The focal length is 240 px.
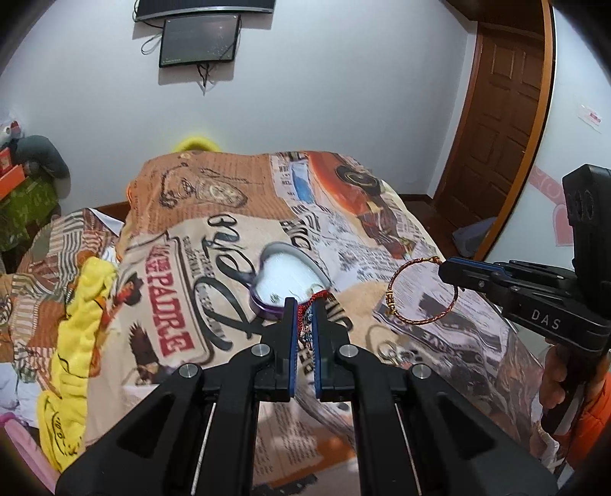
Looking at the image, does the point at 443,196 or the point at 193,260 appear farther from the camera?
the point at 443,196

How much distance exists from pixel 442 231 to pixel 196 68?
2100 mm

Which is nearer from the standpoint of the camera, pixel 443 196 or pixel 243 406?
pixel 243 406

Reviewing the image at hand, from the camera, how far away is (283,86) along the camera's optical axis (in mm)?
1105

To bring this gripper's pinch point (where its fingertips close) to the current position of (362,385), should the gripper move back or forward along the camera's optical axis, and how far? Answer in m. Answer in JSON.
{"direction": "back", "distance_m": 0.069}

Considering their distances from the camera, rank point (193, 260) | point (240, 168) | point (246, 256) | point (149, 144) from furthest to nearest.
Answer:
point (149, 144) > point (240, 168) > point (246, 256) > point (193, 260)

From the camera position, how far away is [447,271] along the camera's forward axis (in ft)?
0.514

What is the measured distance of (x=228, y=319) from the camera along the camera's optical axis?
0.257 metres

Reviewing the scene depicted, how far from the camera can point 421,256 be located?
1.458 feet

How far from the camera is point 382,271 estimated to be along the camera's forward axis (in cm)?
35.6

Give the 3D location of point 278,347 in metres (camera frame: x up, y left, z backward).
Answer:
(-0.038, 0.011, -0.082)

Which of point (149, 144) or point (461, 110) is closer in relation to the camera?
point (149, 144)

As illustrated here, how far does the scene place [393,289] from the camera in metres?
0.330

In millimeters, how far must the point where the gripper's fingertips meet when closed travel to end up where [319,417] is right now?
110

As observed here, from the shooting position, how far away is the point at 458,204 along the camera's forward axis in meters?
1.778

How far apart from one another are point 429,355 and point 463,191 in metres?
2.029

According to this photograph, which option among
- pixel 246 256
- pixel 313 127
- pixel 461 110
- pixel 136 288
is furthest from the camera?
pixel 461 110

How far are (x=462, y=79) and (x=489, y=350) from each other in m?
2.295

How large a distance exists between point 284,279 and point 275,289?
0.021 m

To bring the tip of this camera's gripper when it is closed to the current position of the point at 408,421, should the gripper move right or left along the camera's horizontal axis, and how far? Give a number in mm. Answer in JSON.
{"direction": "right", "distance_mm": 33}

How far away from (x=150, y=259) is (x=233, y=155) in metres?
0.493

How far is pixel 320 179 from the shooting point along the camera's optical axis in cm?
70.5

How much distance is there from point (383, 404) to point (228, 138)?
1.405 m

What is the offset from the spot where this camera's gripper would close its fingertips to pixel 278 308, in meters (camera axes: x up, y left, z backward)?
(-0.035, 0.030, -0.126)

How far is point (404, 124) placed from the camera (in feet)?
5.055

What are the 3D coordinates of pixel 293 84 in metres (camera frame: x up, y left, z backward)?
(0.927, 0.076, -1.119)

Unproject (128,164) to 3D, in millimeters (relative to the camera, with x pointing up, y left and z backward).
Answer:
(475, 1037, -1017)
